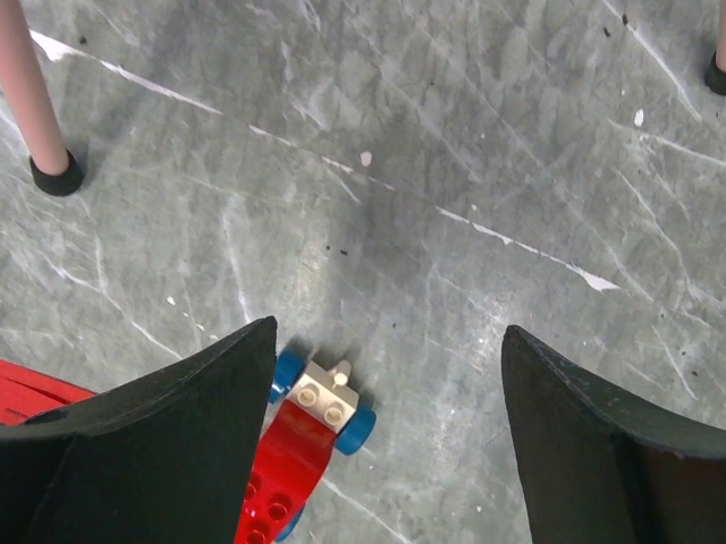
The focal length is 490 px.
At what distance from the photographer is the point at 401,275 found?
261mm

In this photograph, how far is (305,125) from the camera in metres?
0.25

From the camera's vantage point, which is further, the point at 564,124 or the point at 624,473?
the point at 564,124

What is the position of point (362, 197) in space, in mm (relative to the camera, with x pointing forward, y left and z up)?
(256, 0, 38)

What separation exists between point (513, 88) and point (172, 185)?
0.593 feet

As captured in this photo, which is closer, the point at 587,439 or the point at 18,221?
the point at 587,439

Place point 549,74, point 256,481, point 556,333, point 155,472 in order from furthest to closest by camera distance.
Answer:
point 556,333 > point 549,74 > point 256,481 > point 155,472

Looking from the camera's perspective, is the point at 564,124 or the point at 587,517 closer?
the point at 587,517

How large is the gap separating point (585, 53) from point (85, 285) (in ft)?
0.94

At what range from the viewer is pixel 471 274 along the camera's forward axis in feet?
0.85

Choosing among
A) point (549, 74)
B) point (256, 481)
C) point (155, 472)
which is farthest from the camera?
point (549, 74)

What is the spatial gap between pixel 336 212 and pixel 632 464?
0.21m

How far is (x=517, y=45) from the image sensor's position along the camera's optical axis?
9.40 inches

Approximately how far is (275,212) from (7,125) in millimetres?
139

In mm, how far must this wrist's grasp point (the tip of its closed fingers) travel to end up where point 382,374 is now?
127

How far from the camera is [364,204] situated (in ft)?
0.84

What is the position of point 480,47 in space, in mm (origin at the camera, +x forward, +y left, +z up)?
(240, -59, 113)

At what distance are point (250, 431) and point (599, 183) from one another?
212 mm

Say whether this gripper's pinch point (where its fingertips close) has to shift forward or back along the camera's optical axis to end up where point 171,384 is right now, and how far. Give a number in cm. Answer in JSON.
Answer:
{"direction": "back", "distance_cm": 5.3}

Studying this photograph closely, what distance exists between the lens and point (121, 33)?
0.25m

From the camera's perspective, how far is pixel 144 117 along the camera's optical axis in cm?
25.6

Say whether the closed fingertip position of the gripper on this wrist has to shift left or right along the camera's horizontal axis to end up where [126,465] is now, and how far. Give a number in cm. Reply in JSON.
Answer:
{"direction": "left", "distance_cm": 4.2}

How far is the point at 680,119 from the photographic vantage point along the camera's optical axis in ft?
0.78

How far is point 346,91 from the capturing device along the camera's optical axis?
0.25 m

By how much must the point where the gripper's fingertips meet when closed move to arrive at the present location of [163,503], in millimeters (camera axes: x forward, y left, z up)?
(-64, 42, -21)

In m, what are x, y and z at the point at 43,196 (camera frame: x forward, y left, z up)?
(0.266, 0.163, 0.039)

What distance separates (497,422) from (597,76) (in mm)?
192
